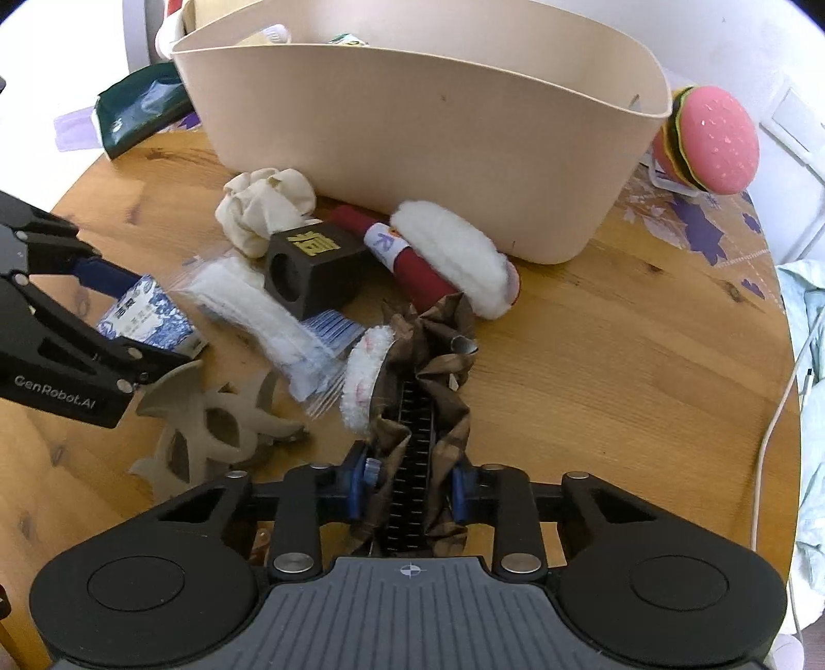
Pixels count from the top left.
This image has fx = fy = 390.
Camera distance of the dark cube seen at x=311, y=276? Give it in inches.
6.5 inches
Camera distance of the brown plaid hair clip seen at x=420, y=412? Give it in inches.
5.0 inches
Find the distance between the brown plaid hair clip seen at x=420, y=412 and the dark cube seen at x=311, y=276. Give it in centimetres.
8.0 centimetres
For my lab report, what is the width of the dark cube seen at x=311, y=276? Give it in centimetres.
4.9 centimetres
